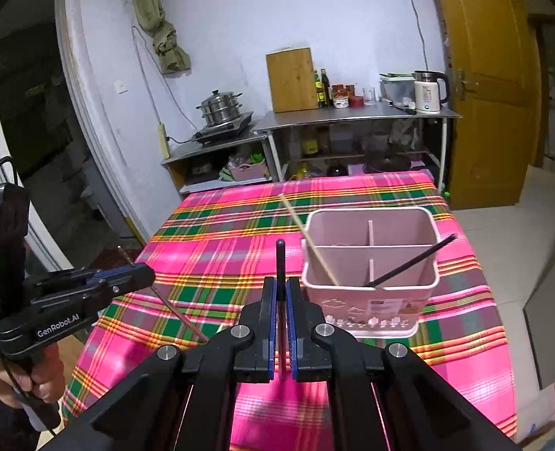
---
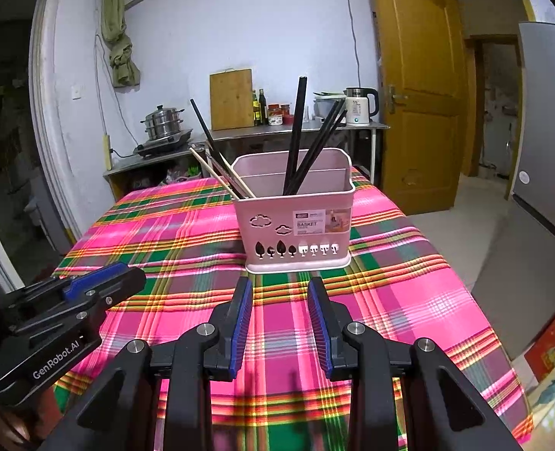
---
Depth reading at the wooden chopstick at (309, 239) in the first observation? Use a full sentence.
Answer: The wooden chopstick at (309, 239) in the first observation sits 259 mm from the camera.
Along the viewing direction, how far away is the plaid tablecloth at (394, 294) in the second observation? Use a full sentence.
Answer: Seen from the camera, the plaid tablecloth at (394, 294) in the second observation lies at a depth of 256 mm.
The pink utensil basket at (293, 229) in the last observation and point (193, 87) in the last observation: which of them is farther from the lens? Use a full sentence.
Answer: As for the pink utensil basket at (293, 229) in the last observation and point (193, 87) in the last observation, the farther away is point (193, 87) in the last observation.
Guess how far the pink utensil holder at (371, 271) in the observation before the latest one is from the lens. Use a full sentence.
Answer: Seen from the camera, the pink utensil holder at (371, 271) in the observation before the latest one lies at a depth of 241 mm.
